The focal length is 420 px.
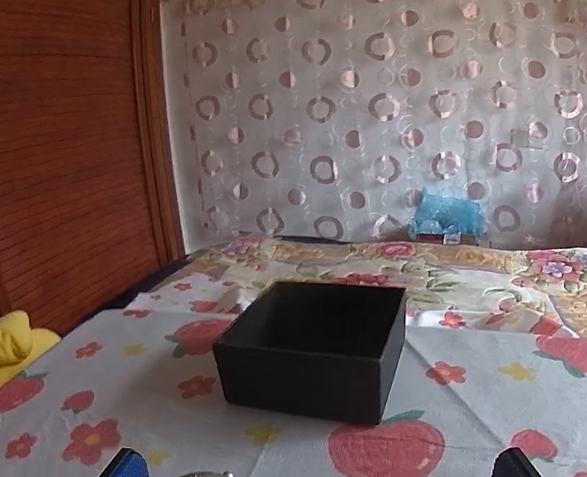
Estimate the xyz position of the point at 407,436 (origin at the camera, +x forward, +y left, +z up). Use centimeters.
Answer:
(26.3, -7.9, -13.5)

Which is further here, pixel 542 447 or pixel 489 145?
pixel 489 145

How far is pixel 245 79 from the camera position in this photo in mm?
2214

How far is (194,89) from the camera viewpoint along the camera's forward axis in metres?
2.308

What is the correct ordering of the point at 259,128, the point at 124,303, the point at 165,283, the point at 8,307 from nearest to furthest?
the point at 8,307 → the point at 124,303 → the point at 165,283 → the point at 259,128

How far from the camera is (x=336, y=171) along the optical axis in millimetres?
2213

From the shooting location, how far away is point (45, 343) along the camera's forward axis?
66.6 cm

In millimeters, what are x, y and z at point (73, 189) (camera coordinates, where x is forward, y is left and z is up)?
(1090, 619, 167)

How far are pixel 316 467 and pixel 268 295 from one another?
0.596ft

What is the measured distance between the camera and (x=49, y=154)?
3.256ft

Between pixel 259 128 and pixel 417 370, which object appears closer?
pixel 417 370

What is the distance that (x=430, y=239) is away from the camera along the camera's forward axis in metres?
1.912

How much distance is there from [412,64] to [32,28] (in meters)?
1.687

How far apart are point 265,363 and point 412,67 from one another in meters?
2.025

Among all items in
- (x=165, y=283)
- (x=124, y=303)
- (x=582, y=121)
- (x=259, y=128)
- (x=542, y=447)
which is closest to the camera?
(x=542, y=447)

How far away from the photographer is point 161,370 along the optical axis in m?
0.381

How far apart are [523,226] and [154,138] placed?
1.759m

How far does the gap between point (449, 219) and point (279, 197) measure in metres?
0.913

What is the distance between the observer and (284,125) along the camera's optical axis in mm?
2231

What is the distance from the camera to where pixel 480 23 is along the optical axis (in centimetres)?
178.6

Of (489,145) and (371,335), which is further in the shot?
(489,145)

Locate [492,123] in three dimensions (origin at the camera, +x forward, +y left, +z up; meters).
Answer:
(1.916, -0.969, 0.626)

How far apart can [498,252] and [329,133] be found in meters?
1.132
